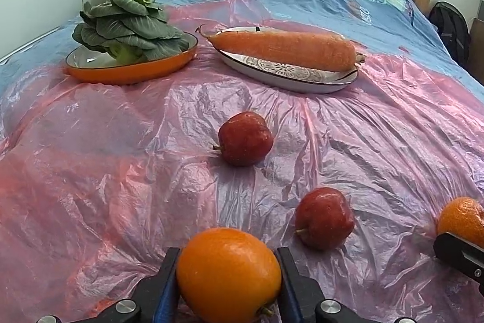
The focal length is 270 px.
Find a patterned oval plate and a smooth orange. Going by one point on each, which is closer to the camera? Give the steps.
Patterned oval plate: pixel (291, 76), depth ≈ 26.7 cm
Smooth orange: pixel (229, 278), depth ≈ 8.9 cm
Compare the depths: 8.9 < 26.7
Answer: smooth orange
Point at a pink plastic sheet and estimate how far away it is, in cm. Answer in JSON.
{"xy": [93, 197], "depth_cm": 13.2}
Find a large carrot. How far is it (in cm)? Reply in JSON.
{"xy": [282, 49], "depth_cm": 27.6}
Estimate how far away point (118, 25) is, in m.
0.24
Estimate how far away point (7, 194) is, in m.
0.13
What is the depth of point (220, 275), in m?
0.09
